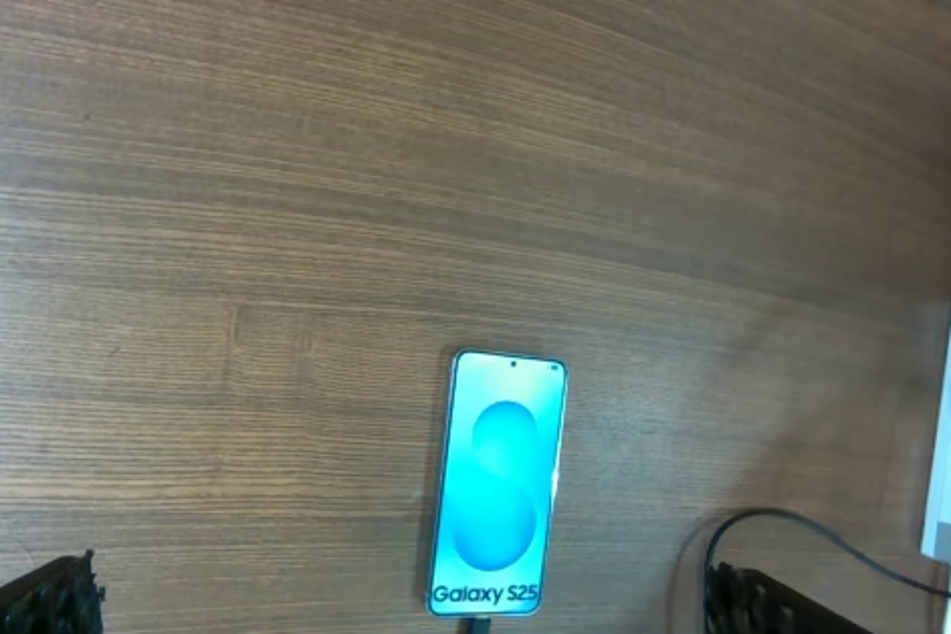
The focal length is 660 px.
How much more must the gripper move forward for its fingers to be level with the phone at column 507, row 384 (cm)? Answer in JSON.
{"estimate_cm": 25.1}
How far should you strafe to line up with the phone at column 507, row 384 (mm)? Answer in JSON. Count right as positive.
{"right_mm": 50}
